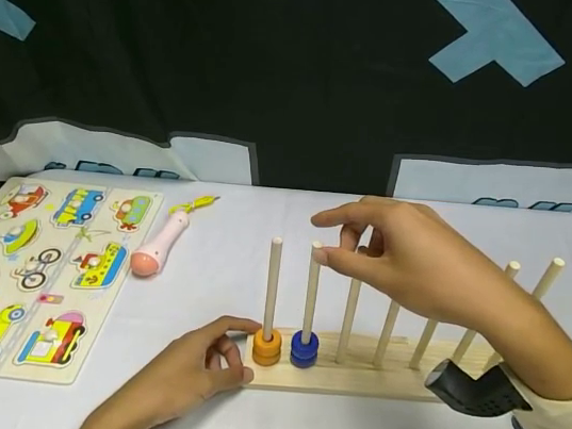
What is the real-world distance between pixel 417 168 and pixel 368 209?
14.15 inches

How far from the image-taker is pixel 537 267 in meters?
0.68

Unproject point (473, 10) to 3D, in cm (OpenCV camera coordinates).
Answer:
(19.1, -23.1, 49.1)

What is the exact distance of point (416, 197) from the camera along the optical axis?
751 mm

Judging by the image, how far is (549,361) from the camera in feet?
1.02

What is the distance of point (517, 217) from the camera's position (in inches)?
29.43

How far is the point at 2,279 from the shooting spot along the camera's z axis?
25.01 inches

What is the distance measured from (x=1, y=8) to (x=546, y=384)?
24.15 inches

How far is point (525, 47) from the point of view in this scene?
52.1cm

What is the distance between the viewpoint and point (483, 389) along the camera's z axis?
359mm

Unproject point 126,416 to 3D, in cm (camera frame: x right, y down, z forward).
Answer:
(-12.3, 17.3, 44.3)

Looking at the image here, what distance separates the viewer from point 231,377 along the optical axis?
53.0cm

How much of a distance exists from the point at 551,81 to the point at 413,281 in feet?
1.25

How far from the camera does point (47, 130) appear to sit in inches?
28.81

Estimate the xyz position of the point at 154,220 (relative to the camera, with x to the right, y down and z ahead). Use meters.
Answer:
(-0.173, 0.006, 0.707)
